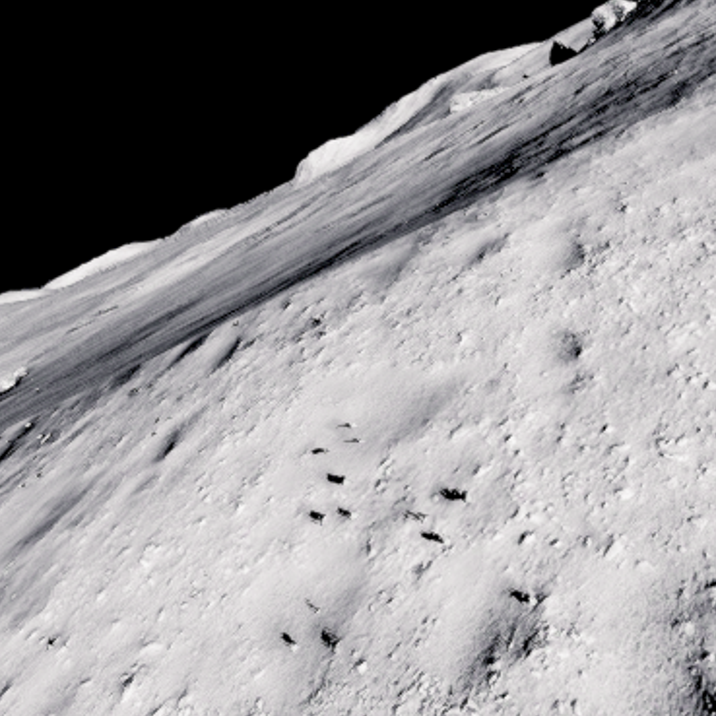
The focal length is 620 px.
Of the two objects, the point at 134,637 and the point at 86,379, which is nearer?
the point at 134,637

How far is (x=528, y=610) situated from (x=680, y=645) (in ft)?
2.64

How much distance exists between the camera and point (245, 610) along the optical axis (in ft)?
15.3

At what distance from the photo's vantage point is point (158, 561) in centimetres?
542

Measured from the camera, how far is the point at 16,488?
27.0 feet

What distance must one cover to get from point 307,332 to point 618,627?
15.1 ft

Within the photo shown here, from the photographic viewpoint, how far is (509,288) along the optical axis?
606cm

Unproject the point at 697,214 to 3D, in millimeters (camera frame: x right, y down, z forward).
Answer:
(3303, -1389, 5590)

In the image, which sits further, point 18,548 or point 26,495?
point 26,495

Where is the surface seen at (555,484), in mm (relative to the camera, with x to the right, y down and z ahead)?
(1318, 807, 4151)

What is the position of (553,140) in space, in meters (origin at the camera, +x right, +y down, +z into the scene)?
(3.83, -4.24, 11.31)

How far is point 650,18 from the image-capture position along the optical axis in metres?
27.0

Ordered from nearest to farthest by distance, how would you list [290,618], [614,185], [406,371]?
[290,618]
[406,371]
[614,185]

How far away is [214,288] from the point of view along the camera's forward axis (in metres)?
16.3

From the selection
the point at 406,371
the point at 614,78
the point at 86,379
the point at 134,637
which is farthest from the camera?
the point at 614,78

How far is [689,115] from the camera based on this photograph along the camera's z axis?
26.0 feet

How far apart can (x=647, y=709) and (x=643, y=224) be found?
14.4 feet

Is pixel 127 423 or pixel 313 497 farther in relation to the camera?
pixel 127 423

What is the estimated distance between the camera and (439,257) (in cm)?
713

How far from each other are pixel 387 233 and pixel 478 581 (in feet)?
24.1

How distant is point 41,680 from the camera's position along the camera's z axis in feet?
16.9

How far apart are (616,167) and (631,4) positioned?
53718 mm

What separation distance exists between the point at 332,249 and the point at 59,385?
6.10 meters
